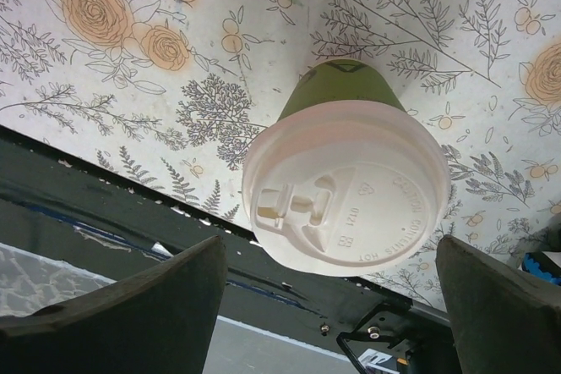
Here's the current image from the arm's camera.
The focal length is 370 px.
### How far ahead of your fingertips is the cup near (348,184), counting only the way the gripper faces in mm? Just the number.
15

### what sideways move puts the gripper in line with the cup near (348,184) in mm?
7 to the right

